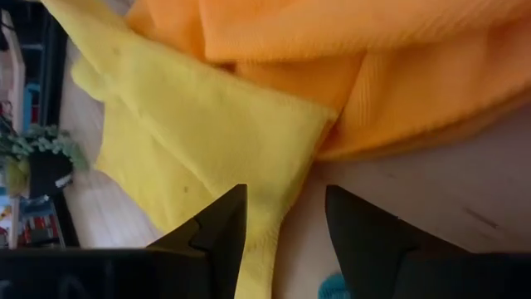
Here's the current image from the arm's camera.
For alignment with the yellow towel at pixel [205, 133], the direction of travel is left.
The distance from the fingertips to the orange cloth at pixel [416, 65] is 6.6 centimeters.
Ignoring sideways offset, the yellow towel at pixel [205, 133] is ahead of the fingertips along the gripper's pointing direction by 5.2 centimeters.
